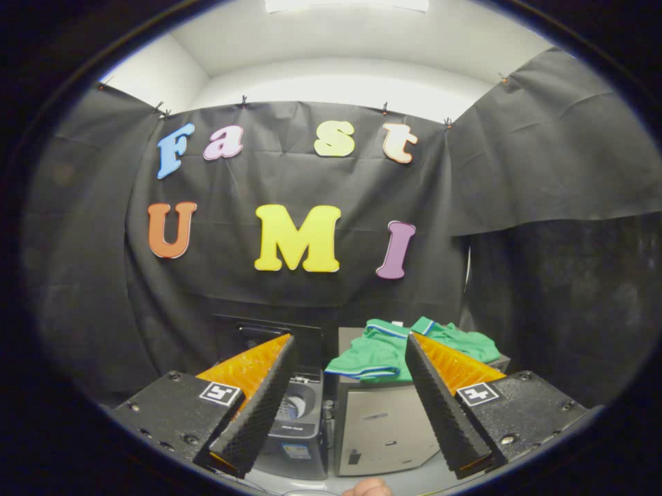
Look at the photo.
### What's the distance to the green garment at column 383, row 351 from the camera position?
a) 44 centimeters
b) 83 centimeters
a

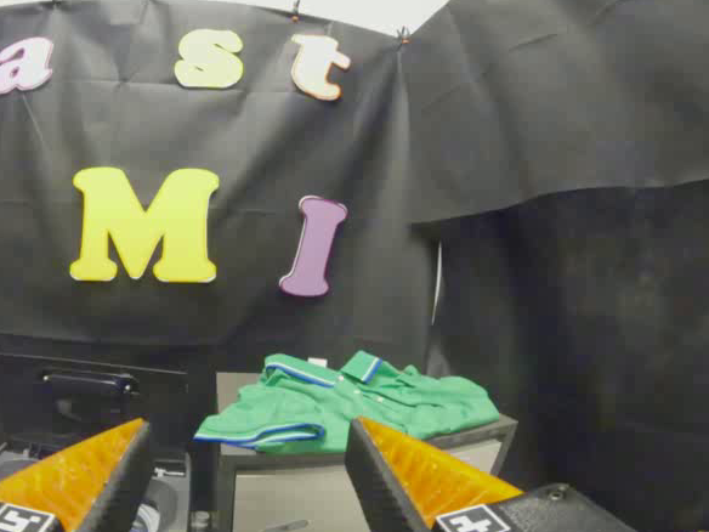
### What's the distance to the green shirt at column 347, row 401 from the camera position?
a) 180 centimeters
b) 98 centimeters
c) 53 centimeters
c

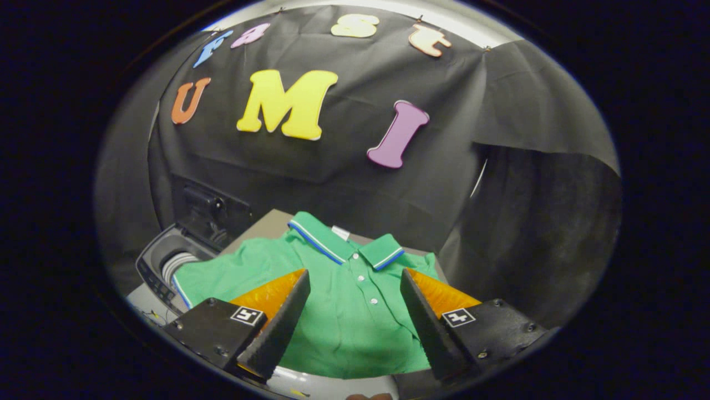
### What's the distance to the surface at column 277, row 221 from the camera position?
a) 74 centimeters
b) 34 centimeters
b

